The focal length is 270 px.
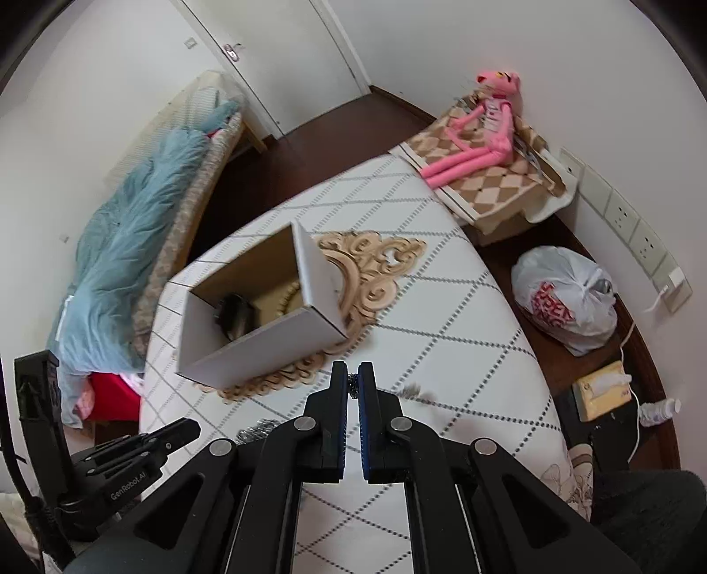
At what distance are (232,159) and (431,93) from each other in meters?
1.910

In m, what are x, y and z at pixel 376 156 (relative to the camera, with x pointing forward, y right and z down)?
(1.247, 0.125, -0.729)

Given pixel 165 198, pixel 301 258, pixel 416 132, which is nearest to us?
pixel 301 258

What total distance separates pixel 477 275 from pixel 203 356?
0.316 metres

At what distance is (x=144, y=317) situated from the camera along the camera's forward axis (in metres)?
0.554

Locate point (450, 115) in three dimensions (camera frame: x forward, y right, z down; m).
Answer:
(0.690, 0.318, -0.601)

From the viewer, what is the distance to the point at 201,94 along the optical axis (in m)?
1.407

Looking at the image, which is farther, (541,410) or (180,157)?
(180,157)

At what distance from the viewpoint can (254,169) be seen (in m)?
1.867

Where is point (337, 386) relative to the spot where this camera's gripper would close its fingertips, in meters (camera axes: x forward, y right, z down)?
(-0.032, -0.006, -0.005)

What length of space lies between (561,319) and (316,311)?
47.8 centimetres

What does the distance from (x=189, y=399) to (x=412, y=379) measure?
303 mm

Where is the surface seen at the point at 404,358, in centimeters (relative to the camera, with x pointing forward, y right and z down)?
(23.1, 4.6, 5.1)

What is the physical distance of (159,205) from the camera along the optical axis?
0.698 m

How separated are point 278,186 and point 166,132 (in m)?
1.311

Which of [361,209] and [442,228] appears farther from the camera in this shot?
[361,209]

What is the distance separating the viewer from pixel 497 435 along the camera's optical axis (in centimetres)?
16.6

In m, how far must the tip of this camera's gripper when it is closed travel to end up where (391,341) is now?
0.120

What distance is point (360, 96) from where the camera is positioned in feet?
6.240

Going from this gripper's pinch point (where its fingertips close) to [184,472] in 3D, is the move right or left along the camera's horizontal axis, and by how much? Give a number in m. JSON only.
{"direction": "left", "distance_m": 0.043}

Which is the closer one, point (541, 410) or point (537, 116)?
point (541, 410)

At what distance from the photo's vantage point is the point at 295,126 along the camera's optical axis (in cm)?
201.8

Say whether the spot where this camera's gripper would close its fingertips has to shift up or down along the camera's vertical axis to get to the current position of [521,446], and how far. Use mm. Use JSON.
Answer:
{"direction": "down", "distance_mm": 72}

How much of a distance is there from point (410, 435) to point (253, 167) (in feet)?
7.533

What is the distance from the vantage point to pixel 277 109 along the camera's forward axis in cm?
183.3

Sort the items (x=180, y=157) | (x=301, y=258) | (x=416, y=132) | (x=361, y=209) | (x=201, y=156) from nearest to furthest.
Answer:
(x=301, y=258) → (x=361, y=209) → (x=180, y=157) → (x=201, y=156) → (x=416, y=132)

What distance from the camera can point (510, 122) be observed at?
46.3cm
